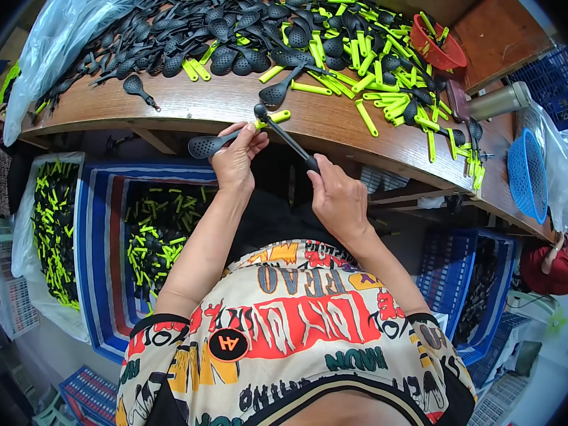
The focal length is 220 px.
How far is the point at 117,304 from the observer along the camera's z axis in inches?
31.64

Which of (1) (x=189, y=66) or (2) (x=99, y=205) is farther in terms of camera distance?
(2) (x=99, y=205)

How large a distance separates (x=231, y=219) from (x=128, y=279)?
1032 mm

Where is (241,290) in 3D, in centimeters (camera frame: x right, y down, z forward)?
(-4.9, 8.9, 23.8)

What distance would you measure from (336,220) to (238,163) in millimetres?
166

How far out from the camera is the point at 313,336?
189 millimetres

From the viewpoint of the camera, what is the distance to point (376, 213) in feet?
3.731

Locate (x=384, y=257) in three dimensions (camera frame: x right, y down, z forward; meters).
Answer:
(0.158, 0.069, 0.314)

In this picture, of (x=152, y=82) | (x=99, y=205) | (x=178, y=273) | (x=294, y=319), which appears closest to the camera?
(x=294, y=319)

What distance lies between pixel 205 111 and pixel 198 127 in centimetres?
3.6

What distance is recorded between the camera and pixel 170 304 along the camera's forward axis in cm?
26.6

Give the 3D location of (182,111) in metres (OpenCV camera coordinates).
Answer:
(-0.185, -0.188, 0.340)

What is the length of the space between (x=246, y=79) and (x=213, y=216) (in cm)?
26.1

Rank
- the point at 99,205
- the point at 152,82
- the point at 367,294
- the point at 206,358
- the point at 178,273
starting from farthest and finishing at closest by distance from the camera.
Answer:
the point at 99,205 > the point at 152,82 > the point at 178,273 > the point at 367,294 > the point at 206,358

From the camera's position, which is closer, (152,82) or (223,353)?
(223,353)

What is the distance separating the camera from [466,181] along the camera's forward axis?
15.78 inches

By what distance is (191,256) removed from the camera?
30.7 centimetres

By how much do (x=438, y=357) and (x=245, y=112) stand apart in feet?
1.520

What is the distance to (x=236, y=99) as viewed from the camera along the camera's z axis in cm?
34.8

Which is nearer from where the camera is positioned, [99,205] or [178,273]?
[178,273]

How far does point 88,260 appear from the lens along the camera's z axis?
2.021 ft

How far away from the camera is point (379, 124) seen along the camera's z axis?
370 mm

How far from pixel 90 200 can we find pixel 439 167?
3.833ft
